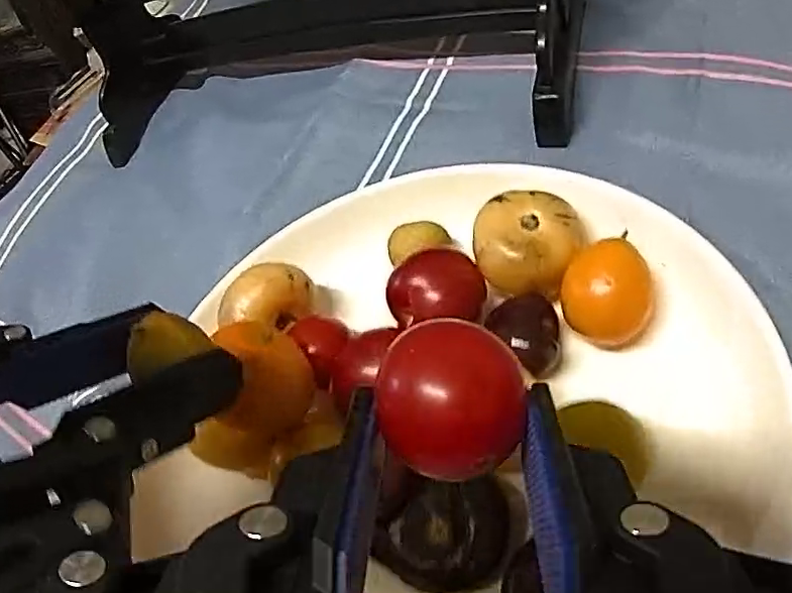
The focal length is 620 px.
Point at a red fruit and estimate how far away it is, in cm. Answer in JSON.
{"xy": [439, 282], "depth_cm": 23.4}
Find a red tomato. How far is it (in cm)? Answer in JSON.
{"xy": [450, 391], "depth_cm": 10.6}
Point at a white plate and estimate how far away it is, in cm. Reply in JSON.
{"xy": [713, 391], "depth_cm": 20.0}
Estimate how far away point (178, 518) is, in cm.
22.0
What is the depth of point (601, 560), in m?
0.072
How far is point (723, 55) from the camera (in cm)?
31.6
